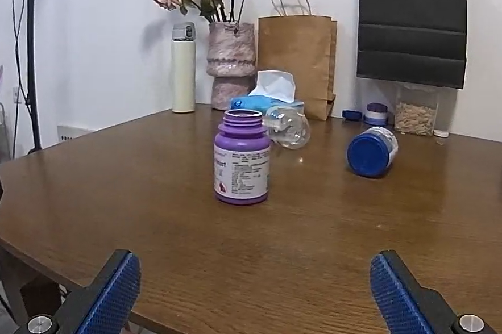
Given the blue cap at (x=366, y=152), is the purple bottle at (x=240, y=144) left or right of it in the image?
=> Left.
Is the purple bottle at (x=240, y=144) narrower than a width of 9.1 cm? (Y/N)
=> Y.
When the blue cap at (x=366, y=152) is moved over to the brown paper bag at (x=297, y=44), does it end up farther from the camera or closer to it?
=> Farther.
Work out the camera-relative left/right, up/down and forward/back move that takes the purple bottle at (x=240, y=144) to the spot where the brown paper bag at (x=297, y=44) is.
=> Right by 12.0 cm; up by 27.8 cm; forward by 49.2 cm.
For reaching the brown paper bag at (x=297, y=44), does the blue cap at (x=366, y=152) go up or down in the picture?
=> Up.
